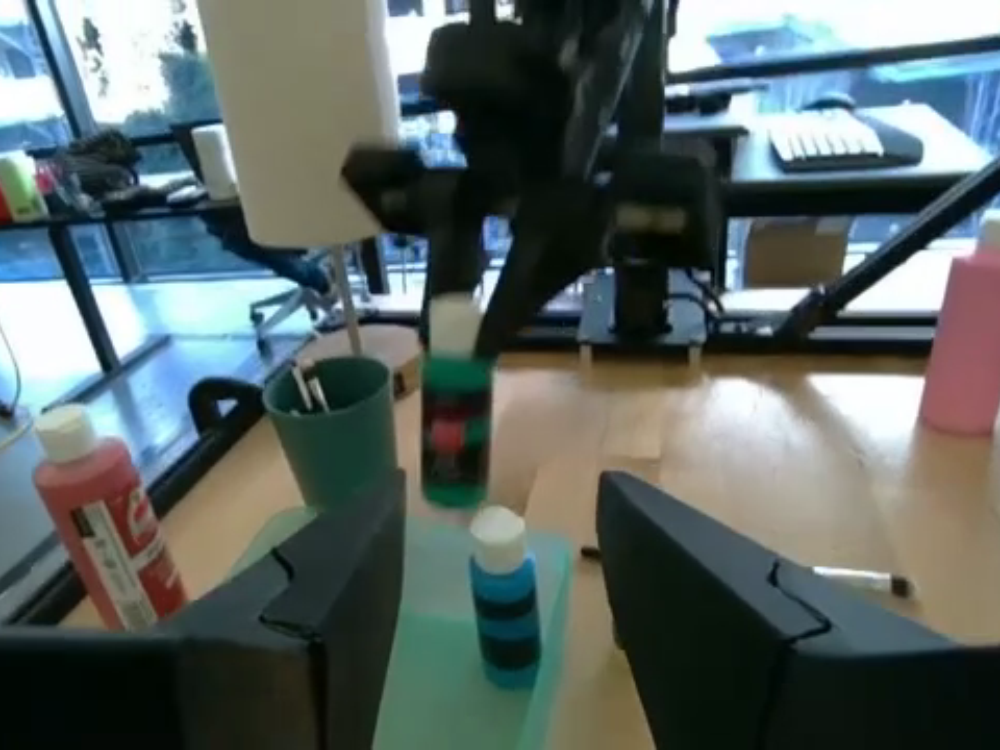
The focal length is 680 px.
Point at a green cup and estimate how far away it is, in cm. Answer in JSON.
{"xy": [340, 448], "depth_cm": 42.4}
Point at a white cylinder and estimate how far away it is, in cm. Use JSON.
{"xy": [298, 55], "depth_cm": 52.7}
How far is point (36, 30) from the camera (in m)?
3.461
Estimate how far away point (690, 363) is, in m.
0.664
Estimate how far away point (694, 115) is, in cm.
109.5
